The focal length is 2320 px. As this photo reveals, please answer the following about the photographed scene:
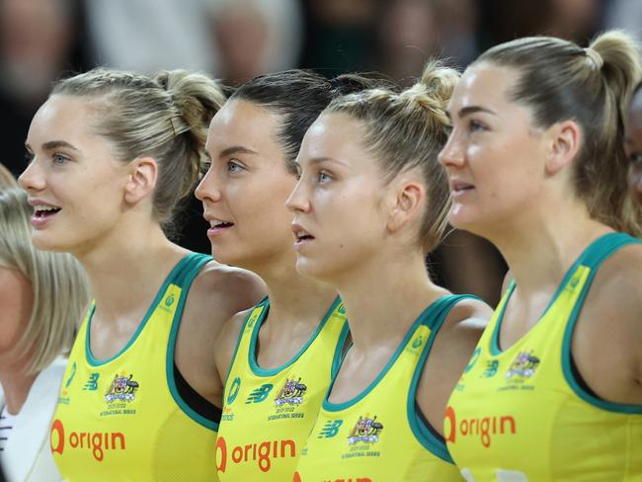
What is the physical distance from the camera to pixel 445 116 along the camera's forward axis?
606 centimetres

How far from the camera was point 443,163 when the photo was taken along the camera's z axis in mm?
5199

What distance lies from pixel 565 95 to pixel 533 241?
337 millimetres

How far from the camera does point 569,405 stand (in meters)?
4.73

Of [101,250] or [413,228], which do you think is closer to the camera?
[413,228]

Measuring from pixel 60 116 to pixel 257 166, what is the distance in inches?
33.6

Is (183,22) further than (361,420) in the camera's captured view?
Yes

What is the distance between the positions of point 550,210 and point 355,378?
40.6 inches

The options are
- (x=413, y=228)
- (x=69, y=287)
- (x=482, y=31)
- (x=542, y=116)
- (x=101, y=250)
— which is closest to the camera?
(x=542, y=116)

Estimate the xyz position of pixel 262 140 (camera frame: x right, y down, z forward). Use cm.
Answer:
(-17, -28, 655)

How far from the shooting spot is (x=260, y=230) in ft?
21.5

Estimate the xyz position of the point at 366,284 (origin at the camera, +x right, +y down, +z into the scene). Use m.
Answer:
(0.12, 0.11, 5.91)

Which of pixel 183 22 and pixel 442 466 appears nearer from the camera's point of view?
pixel 442 466

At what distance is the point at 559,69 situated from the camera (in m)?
5.06

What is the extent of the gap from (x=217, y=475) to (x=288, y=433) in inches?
29.3

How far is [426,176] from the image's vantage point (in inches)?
234

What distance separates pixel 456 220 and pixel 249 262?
1.52 meters

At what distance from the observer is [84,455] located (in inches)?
273

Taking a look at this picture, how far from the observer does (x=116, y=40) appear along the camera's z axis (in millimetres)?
11641

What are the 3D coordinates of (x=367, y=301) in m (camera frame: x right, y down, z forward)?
(0.12, 0.16, 5.92)

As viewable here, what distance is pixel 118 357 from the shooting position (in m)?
7.09

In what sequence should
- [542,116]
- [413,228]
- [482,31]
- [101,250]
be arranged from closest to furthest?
[542,116]
[413,228]
[101,250]
[482,31]

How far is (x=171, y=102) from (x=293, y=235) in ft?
3.74
